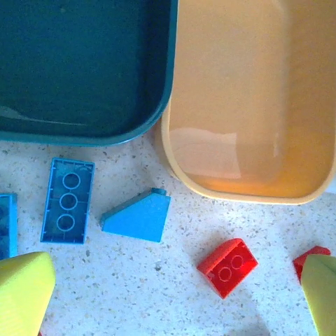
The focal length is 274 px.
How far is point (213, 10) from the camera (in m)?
0.273
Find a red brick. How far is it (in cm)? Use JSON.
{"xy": [227, 267], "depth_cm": 24.8}
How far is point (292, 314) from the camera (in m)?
0.295
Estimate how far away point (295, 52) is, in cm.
29.3
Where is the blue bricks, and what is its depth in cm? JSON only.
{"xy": [67, 201], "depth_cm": 20.8}
